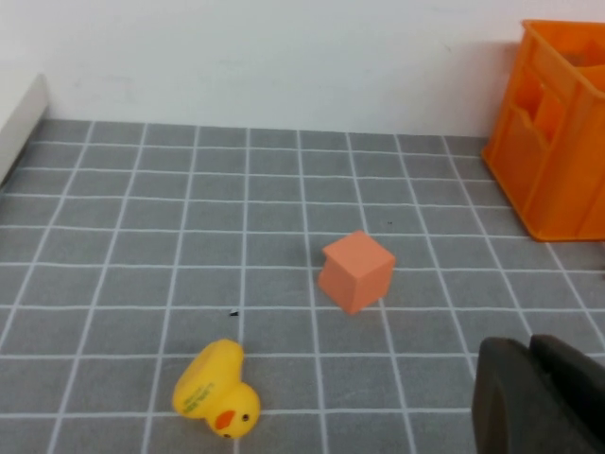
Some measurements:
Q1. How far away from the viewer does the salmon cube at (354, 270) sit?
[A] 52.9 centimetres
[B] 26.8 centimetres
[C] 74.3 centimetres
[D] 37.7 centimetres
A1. [D] 37.7 centimetres

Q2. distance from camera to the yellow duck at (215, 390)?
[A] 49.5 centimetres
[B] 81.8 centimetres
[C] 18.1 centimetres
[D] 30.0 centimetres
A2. [D] 30.0 centimetres

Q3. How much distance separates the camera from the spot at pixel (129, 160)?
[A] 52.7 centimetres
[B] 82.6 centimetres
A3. [A] 52.7 centimetres

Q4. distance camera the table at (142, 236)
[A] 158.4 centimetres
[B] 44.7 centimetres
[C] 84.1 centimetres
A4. [B] 44.7 centimetres

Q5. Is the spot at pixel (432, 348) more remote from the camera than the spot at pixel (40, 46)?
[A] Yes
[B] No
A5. [B] No

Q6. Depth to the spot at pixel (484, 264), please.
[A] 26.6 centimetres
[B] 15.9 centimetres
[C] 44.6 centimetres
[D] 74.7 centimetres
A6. [C] 44.6 centimetres

